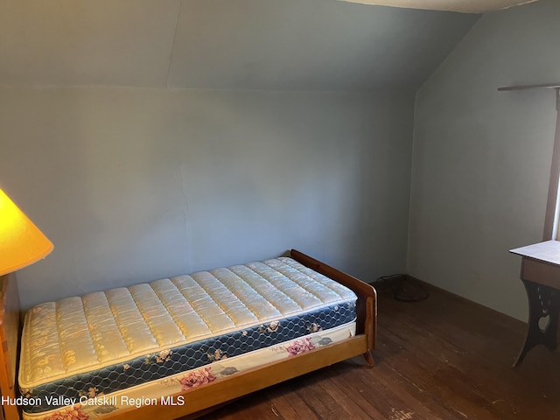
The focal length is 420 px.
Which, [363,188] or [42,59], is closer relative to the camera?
[42,59]

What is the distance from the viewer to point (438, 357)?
2.69 metres

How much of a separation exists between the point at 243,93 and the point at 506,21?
1.87m

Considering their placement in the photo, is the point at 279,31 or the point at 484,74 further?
the point at 484,74

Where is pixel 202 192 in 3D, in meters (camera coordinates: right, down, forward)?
(-0.54, -0.12, 2.93)

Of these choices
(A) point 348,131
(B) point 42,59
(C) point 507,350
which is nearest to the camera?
(B) point 42,59

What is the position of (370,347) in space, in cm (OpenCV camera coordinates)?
(55, 84, 256)

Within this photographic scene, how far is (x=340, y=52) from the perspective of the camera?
2885mm

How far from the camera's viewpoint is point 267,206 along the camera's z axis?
3.18 meters

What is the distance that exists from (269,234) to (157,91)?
4.25ft

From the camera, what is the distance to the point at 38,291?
2551 millimetres

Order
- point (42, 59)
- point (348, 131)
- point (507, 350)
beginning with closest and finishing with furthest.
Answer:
point (42, 59) < point (507, 350) < point (348, 131)

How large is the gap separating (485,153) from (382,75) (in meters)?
0.98

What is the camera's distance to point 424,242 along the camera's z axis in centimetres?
378

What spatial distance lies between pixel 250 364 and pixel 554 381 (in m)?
1.76

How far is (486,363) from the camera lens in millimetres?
2617

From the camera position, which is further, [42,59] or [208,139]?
[208,139]

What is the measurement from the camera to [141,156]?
2.70 m

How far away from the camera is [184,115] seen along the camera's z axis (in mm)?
2777

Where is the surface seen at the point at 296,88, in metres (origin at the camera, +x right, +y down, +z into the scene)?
(0.12, -0.90, 3.12)

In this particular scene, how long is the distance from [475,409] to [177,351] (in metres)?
1.58

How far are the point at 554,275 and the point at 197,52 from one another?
236cm

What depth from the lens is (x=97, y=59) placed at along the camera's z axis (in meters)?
2.35
